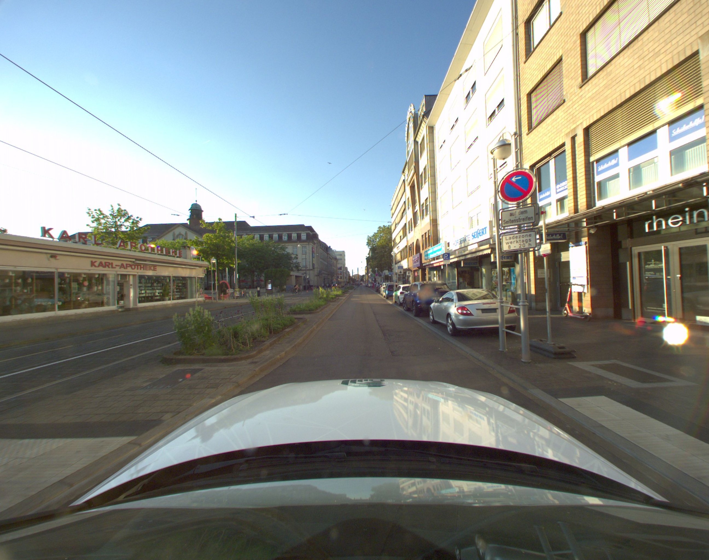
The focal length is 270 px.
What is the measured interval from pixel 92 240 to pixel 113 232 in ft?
46.7

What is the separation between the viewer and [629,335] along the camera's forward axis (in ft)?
21.0

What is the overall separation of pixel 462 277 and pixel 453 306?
14.3 metres

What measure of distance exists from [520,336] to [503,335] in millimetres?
402

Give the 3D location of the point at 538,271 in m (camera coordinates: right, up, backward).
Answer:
(7.75, 0.30, -11.48)

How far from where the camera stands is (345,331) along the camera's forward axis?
894cm

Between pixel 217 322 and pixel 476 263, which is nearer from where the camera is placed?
pixel 217 322

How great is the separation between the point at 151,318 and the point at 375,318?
12.6 metres

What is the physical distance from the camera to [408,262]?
38.6 meters

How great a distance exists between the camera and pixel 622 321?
8.10m

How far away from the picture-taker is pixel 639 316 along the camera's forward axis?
860 centimetres

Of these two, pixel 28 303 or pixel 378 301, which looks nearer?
pixel 28 303

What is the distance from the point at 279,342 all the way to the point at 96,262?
54.1ft

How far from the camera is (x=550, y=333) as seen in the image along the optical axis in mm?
7154

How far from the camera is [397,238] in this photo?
47.8 m

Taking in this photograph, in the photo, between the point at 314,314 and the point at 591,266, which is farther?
the point at 314,314

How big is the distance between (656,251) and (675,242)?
7.49ft

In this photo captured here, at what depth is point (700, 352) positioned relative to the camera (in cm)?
491

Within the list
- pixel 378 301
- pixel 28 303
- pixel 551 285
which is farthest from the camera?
pixel 378 301

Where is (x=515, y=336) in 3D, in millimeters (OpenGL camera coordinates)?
(4176, -1537, -7117)

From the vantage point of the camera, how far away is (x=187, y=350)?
5.56 m

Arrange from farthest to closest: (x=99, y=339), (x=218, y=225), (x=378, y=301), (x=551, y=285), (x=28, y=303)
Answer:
(x=218, y=225) > (x=378, y=301) > (x=28, y=303) > (x=551, y=285) > (x=99, y=339)

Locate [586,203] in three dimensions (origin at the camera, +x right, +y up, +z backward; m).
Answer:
(7.54, 2.46, -8.81)
